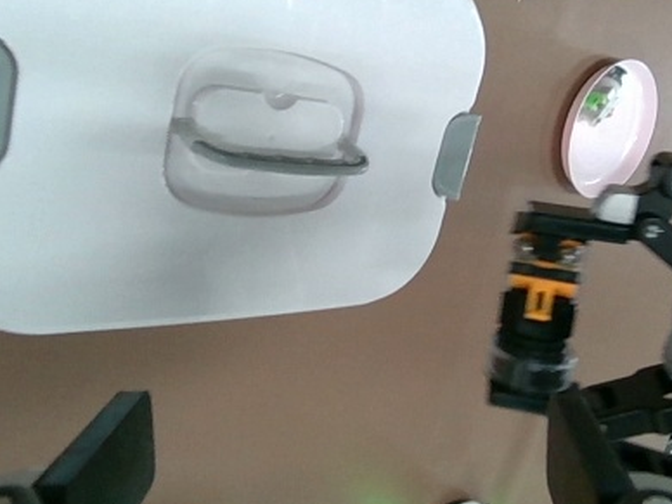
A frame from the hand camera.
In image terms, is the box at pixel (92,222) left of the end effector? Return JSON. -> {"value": true}
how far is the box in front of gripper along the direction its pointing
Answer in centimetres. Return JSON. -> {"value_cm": 17.8}
